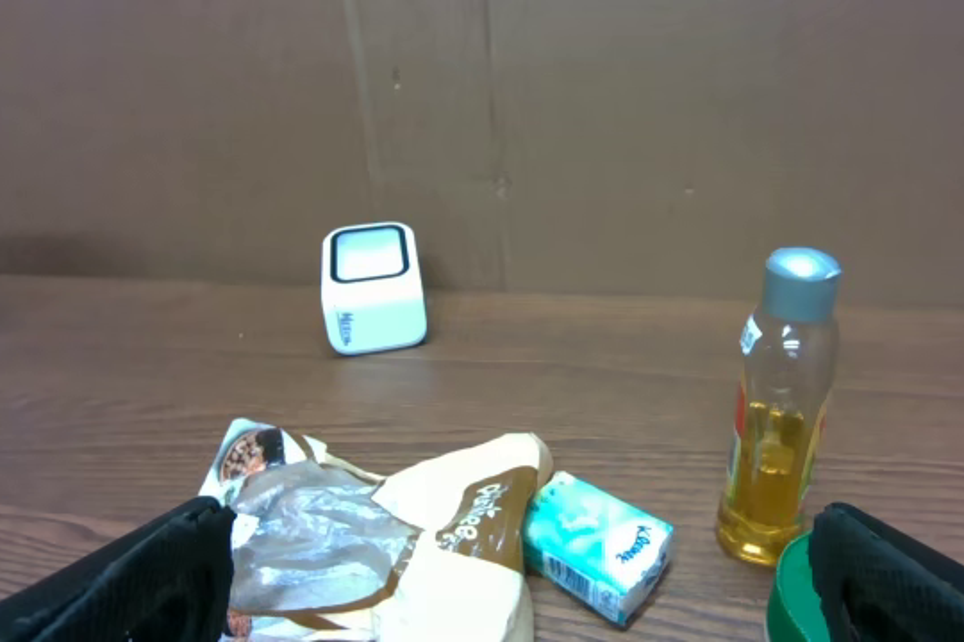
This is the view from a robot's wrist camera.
[INFO] range to the teal packet near (598, 544) from gripper tips: 216 mm.
[INFO] range to the yellow bottle near (788, 341) from gripper tips: 203 mm.
